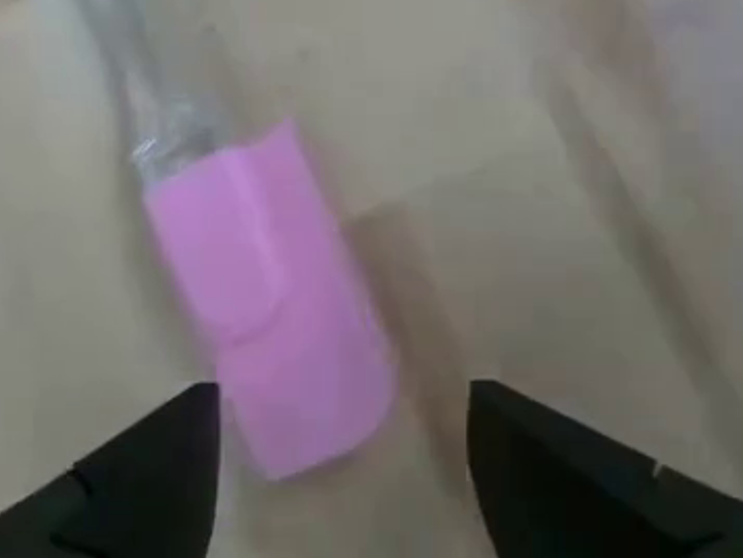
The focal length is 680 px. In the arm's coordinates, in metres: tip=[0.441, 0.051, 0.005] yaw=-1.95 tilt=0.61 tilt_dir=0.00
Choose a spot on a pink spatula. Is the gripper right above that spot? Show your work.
Pink spatula: pixel (271, 327)
Going straight down, the gripper lands at: (375, 421)
Offset right in the image ~ -0.019 m
Offset up in the image ~ 0.017 m
Image right, in the arm's axes = (cos(yaw), sin(yaw)) = (cos(-1.95), sin(-1.95)) = (-0.370, -0.929)
Image up, in the arm's axes = (-sin(yaw), cos(yaw)) = (0.929, -0.370)
Move = offset right * image right + offset up * image up = -0.019 * (-0.370, -0.929) + 0.017 * (0.929, -0.370) = (0.023, 0.011) m
New position = tip + move = (0.441, 0.051) + (0.023, 0.011) = (0.464, 0.062) m
Distance to move = sqrt(0.023**2 + 0.011**2) = 0.025 m
Lined up (within 0.02 m)? 0.025 >= 0.02, so no
